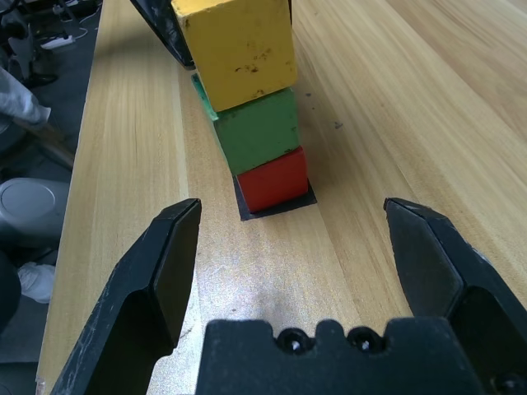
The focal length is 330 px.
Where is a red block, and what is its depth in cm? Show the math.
Location: (277, 181)
Edges: (244, 197), (306, 168)
Span in the image = √((306 − 244)² + (197 − 168)²) = 68 px
Physical span ≈ 4.0 cm
Distance from the camera = focal length × physical span / span in the image = 330 × 4.0 / 68 = 19.4 cm
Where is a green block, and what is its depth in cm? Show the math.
Location: (257, 131)
Edges: (214, 125), (292, 92)
Span in the image = √((292 − 214)² + (125 − 92)²) = 85 px
Physical span ≈ 3.9 cm
Distance from the camera = focal length × physical span / span in the image = 330 × 3.9 / 85 = 15.1 cm
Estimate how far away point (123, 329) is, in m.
0.074
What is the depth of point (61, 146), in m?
1.516
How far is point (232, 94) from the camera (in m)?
0.137
